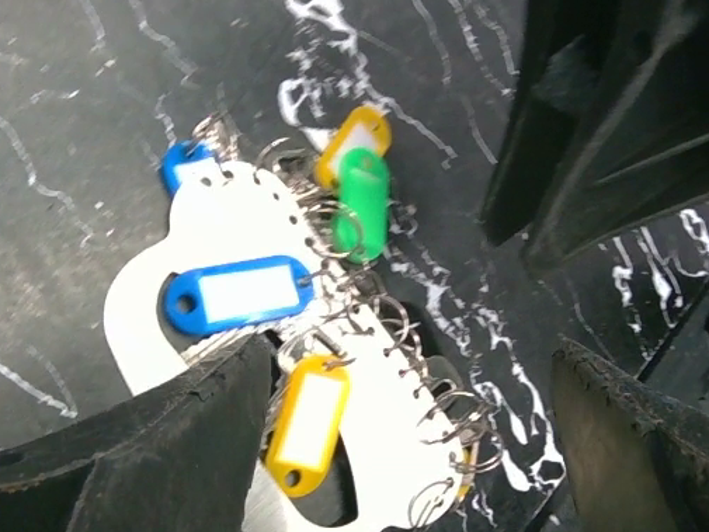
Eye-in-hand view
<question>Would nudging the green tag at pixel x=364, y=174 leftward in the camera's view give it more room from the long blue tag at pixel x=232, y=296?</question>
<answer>no</answer>
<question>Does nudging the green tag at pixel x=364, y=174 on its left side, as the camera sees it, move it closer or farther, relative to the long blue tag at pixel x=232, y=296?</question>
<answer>farther</answer>
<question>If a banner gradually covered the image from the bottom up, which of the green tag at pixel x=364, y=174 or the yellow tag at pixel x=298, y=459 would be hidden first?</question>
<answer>the yellow tag</answer>
